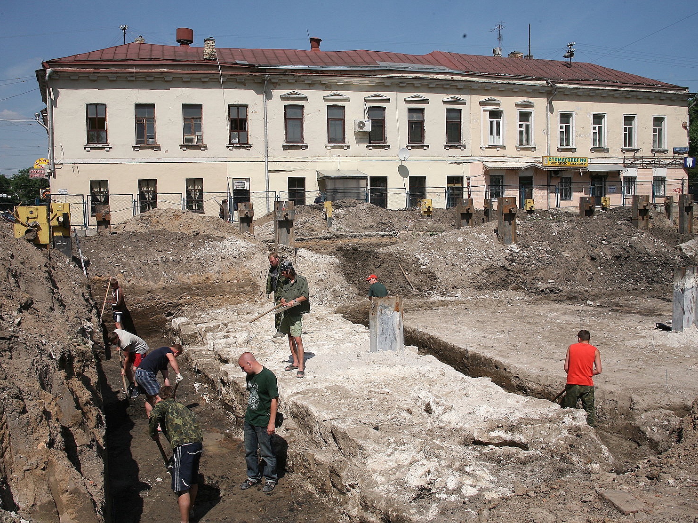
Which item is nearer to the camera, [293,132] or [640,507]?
[640,507]

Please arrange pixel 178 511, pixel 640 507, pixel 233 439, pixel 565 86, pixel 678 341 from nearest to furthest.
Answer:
1. pixel 640 507
2. pixel 178 511
3. pixel 233 439
4. pixel 678 341
5. pixel 565 86

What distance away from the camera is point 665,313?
12601mm

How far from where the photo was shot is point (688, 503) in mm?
4045

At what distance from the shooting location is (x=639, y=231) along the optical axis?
18.6m

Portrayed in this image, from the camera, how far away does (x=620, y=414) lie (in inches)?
271

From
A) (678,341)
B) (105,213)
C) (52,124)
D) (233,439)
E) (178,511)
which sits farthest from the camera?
(52,124)

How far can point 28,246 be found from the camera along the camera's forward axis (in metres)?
9.70

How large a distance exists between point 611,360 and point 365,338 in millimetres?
3990

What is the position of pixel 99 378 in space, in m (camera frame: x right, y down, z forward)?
(-3.68, 1.73, 7.91)

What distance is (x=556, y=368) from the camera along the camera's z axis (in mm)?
8073

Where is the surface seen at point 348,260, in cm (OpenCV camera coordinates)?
(-2, -2, 1641)

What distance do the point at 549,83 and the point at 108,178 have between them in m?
23.8

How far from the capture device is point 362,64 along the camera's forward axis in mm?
29539

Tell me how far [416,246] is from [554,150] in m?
18.1

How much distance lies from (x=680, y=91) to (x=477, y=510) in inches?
1458

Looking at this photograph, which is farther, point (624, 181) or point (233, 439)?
point (624, 181)

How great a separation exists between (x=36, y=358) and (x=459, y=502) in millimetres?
3829

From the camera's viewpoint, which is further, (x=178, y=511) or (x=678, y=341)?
(x=678, y=341)

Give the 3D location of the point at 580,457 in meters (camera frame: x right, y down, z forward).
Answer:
(2.24, 1.89, 5.23)

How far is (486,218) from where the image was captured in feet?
71.4

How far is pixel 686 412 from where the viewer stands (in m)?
6.57

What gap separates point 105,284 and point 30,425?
11.2 meters
